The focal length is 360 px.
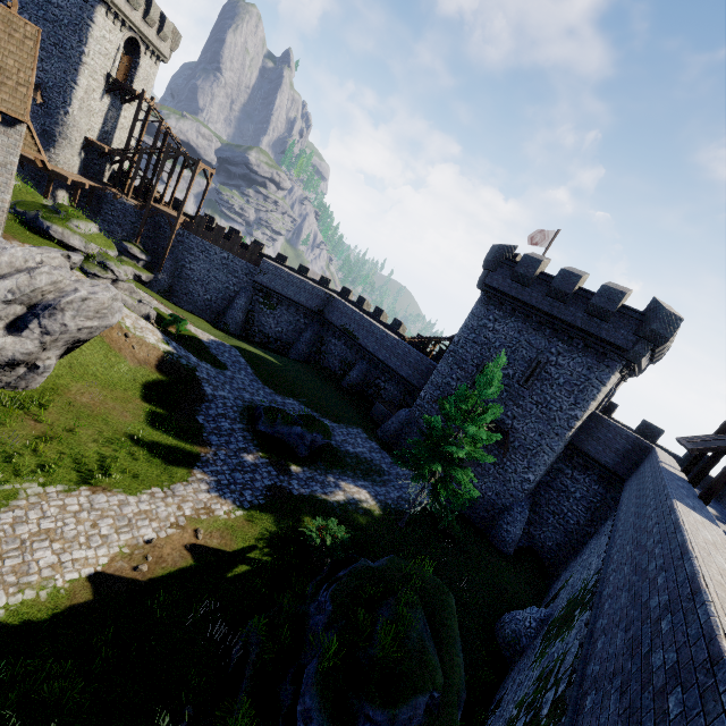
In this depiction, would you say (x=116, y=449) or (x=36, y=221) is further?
(x=36, y=221)

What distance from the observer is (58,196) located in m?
33.2

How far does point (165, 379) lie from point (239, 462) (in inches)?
258

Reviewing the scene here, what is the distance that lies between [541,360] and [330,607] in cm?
1909

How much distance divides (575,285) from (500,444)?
10874 millimetres

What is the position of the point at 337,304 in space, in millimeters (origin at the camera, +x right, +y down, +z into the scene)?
(-2749, -6292, 39094)

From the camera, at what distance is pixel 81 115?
3250 cm

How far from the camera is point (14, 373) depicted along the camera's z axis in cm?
1362

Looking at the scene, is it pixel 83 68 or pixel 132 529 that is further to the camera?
pixel 83 68

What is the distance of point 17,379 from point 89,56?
33265mm

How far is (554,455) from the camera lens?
22734 mm

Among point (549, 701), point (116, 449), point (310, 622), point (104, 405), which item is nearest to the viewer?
point (549, 701)

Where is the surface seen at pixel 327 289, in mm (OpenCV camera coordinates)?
(-4319, -8844, 43875)

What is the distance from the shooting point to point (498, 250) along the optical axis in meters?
25.0

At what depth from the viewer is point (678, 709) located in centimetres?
310

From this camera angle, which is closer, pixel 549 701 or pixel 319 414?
pixel 549 701

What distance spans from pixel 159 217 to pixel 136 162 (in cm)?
504

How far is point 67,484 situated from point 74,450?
5.55 ft

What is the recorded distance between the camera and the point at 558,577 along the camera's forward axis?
22906mm

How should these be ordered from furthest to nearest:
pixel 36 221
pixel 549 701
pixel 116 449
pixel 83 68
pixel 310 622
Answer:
pixel 83 68
pixel 36 221
pixel 116 449
pixel 310 622
pixel 549 701

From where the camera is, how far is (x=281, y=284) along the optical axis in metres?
39.5

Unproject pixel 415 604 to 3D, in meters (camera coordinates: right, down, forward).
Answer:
(1.68, 7.69, 11.58)

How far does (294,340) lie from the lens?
137ft
